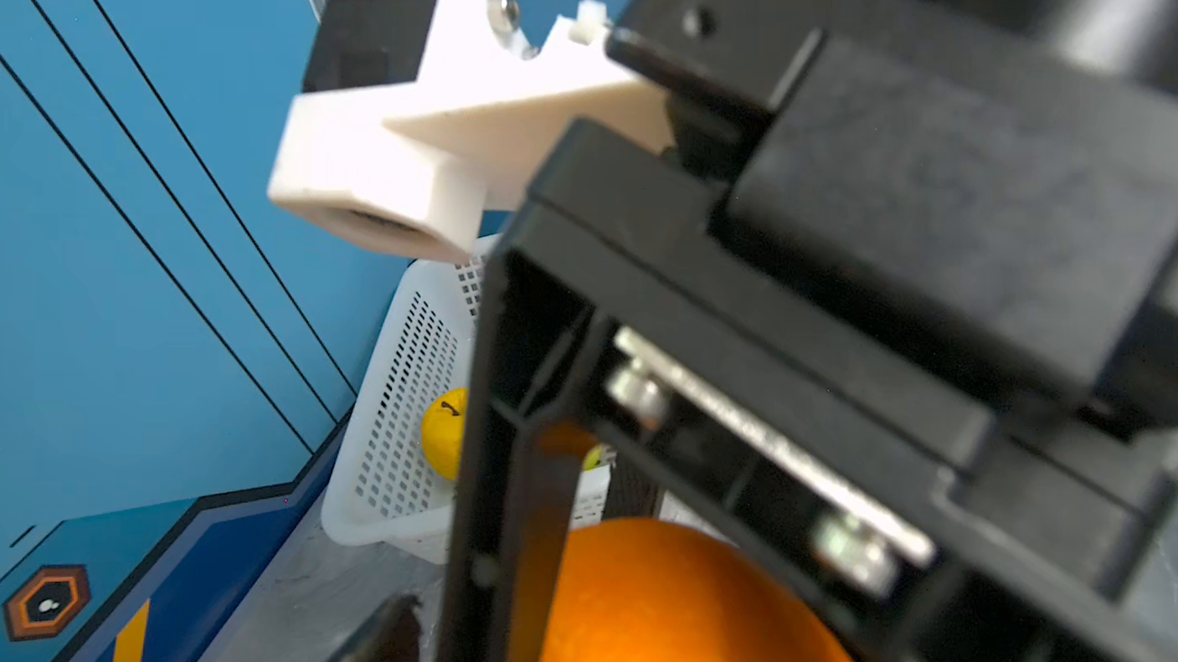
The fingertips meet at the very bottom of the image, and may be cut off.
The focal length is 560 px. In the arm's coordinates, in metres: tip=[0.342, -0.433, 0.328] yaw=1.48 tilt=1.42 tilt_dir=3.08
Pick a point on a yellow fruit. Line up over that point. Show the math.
Yellow fruit: at (444, 435)
Where the gripper would land: (627, 629)
Offset right in the image ≈ -0.201 m
Offset up in the image ≈ 0.284 m
Image right, in the arm's axes = (cos(yaw), sin(yaw)) = (cos(1.48), sin(1.48)) = (0.091, 0.996)
Image up, in the arm's axes = (-sin(yaw), cos(yaw)) = (-0.996, 0.091)
Move = offset right × image right + offset up × image up = -0.201 × (0.091, 0.996) + 0.284 × (-0.996, 0.091) = (-0.301, -0.174) m
Target = tip + move = (0.342, -0.433) + (-0.301, -0.174) = (0.041, -0.607) m
Distance to move = √((-0.301)² + (-0.174)²) = 0.348 m
Lined up to begin with (within 0.02 m)? 0.348 ≥ 0.02, so no
